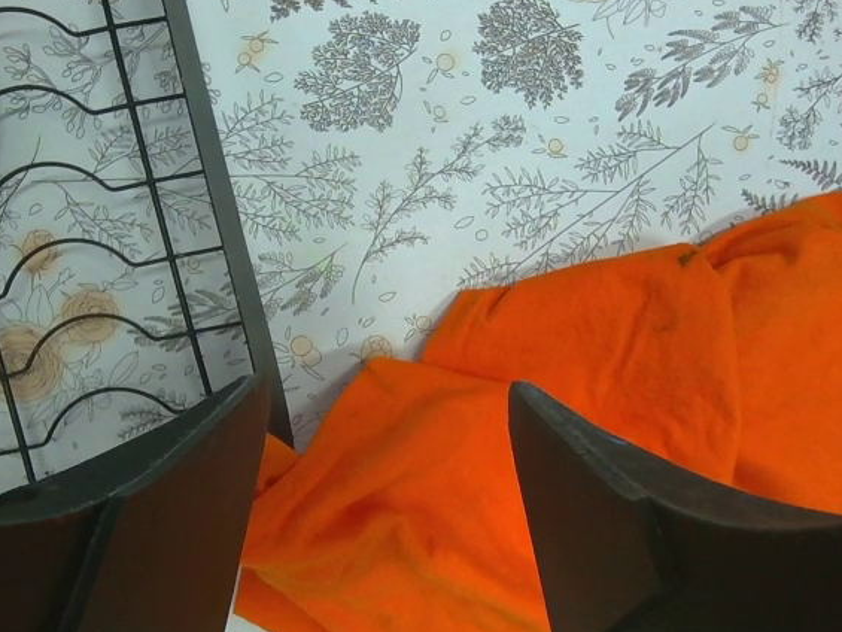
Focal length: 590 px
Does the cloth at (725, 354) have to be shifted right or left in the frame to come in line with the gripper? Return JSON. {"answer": "left"}
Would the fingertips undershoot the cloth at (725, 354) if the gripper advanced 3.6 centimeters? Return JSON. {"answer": true}
